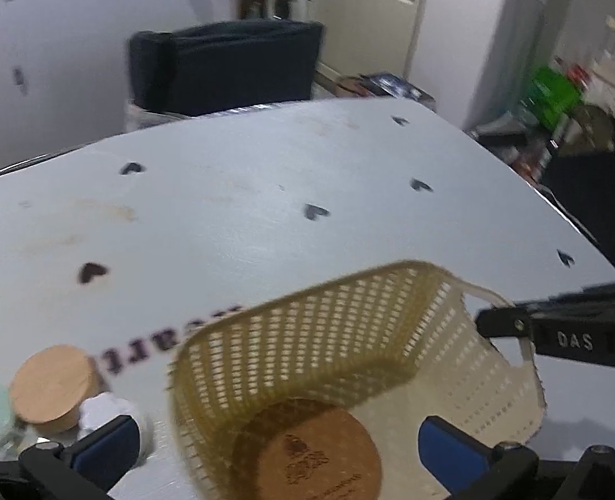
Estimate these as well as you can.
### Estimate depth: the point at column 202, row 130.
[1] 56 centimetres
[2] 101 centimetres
1

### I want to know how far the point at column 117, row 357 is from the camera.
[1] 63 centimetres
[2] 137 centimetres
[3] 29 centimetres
3

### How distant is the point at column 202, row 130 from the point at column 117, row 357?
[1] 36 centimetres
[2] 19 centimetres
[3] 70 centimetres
1

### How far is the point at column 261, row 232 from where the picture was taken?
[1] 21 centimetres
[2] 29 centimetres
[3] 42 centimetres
3

